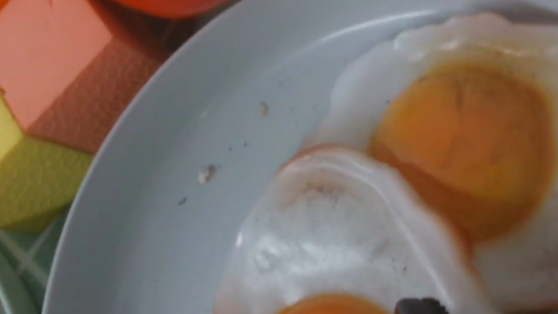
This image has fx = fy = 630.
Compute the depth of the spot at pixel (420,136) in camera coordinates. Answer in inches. 5.5 inches
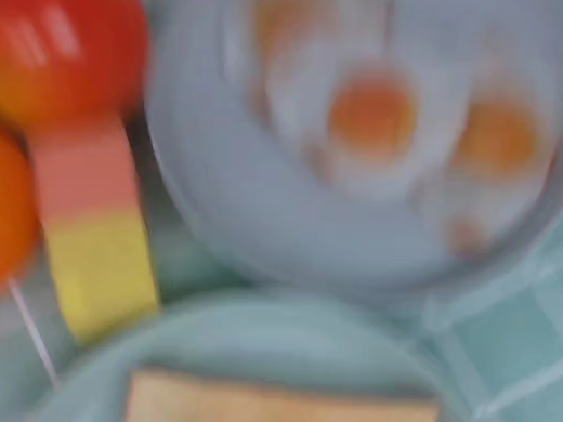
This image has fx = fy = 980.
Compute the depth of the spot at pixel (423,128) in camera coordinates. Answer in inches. 17.2 inches
